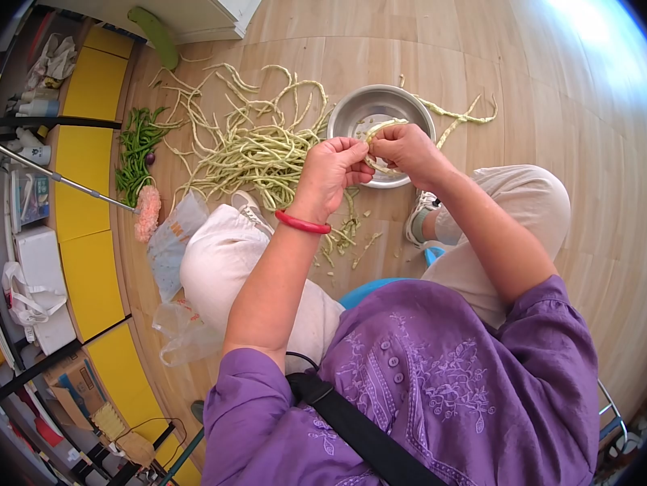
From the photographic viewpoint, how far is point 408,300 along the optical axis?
0.394 meters

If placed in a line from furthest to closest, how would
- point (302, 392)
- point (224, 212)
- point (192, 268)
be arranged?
point (224, 212)
point (192, 268)
point (302, 392)

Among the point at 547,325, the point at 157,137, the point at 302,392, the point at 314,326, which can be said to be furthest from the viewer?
the point at 157,137

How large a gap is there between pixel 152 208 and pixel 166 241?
14.2 centimetres

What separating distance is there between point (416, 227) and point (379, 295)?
0.273m

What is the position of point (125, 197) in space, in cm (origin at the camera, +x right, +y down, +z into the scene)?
(-91.7, -21.0, 86.3)

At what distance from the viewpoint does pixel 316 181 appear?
28.5cm

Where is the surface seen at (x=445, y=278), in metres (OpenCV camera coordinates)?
(0.209, 0.061, 0.386)

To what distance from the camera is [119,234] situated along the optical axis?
97.8 cm

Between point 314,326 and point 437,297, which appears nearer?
point 437,297

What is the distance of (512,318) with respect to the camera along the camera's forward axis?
9.39 inches

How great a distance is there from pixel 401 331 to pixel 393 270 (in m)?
0.458

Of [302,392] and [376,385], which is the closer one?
[376,385]

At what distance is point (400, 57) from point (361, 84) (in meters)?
0.172

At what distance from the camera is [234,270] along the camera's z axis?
34.2cm

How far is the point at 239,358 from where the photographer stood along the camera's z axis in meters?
0.262

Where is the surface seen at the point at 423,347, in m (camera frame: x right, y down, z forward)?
(0.125, 0.130, 0.272)

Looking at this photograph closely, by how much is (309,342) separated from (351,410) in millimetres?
176

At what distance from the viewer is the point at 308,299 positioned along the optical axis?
16.33 inches

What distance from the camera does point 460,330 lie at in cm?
25.6

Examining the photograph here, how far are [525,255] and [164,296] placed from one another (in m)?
1.037

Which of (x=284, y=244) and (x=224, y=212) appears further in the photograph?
(x=224, y=212)

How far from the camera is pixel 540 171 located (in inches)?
9.75
